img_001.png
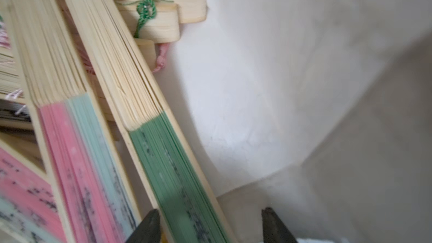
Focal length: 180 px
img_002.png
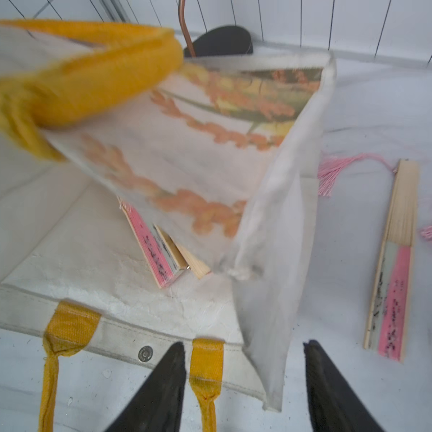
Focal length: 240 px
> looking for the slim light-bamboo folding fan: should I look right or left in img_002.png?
Right
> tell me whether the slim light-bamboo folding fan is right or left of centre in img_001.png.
Left
